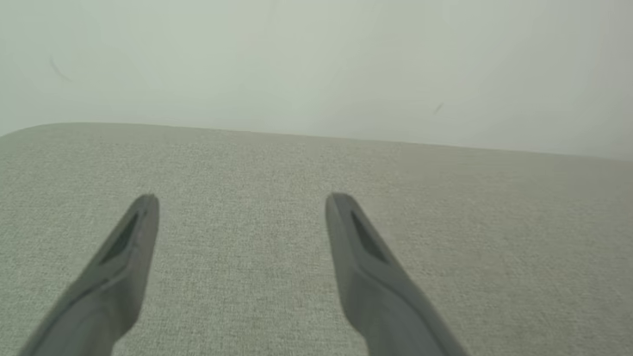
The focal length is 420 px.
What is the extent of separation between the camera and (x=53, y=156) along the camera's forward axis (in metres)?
0.38

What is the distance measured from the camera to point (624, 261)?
34.9cm

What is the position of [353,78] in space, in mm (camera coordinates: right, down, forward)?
(53, -150, 652)

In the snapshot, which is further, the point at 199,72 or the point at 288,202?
the point at 199,72

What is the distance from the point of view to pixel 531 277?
1.021ft

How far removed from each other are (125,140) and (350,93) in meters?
0.36

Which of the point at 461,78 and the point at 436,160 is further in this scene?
the point at 461,78

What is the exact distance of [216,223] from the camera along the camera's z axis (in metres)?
0.31

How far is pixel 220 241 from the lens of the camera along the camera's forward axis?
0.29 meters

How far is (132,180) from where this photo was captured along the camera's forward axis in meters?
0.35

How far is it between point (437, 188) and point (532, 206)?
0.08 meters

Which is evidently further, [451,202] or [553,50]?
[553,50]

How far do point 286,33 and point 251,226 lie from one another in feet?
1.25

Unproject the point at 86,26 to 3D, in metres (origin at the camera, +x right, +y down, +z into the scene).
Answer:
(-0.329, -0.222, 0.557)

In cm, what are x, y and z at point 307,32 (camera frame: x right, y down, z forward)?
(-1.3, -20.9, 61.2)

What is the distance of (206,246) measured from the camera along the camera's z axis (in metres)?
0.29

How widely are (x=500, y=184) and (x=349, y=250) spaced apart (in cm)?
38.2

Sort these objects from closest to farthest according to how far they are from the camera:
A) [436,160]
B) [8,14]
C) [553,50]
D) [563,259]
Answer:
[563,259] < [436,160] < [8,14] < [553,50]

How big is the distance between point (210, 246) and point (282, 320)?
3.08 inches

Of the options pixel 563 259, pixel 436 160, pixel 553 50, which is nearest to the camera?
pixel 563 259

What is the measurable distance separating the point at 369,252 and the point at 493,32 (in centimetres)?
64.9

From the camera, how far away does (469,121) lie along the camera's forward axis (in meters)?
0.71

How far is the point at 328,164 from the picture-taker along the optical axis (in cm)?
42.7
